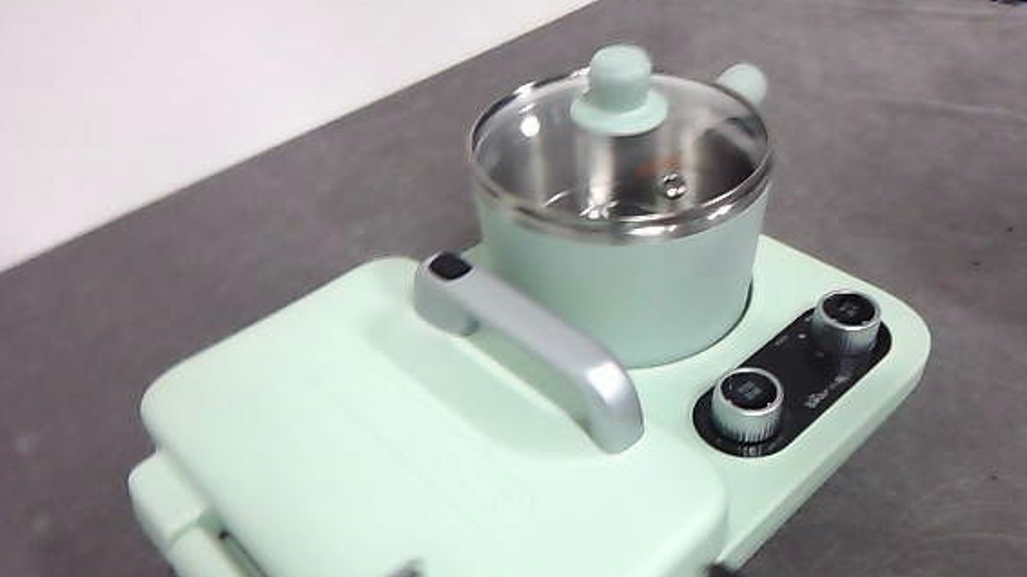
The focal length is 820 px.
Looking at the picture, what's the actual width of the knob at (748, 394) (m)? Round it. 0.03m
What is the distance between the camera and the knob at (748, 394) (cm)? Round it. 39cm
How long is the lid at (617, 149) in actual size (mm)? 152mm
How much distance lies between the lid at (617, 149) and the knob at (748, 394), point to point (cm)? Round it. 14cm
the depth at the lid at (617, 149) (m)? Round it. 0.42m
